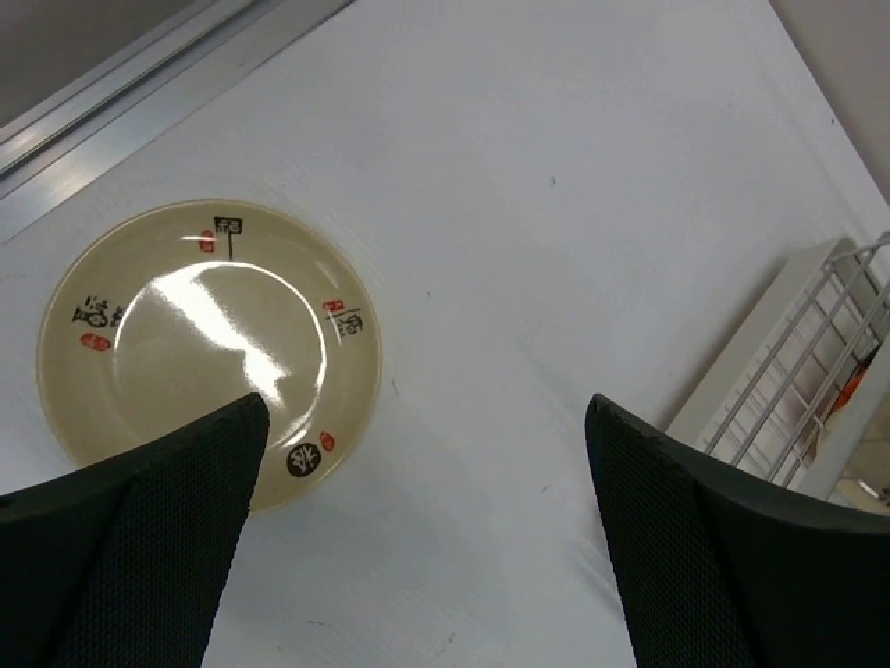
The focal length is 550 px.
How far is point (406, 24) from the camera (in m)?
0.320
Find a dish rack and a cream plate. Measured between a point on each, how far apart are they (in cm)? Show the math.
Dish rack: pixel (821, 305), depth ≈ 38.5 cm
Cream plate: pixel (202, 305), depth ≈ 26.4 cm
Gap across the image ≈ 38.6 cm
Depth gap = 38.5 − 26.4 = 12.1 cm
Straight-line distance = √(gap across the image² + depth gap²) = √(38.6² + 12.1²) = 40.5 cm
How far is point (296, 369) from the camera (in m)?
0.278
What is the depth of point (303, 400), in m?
0.279
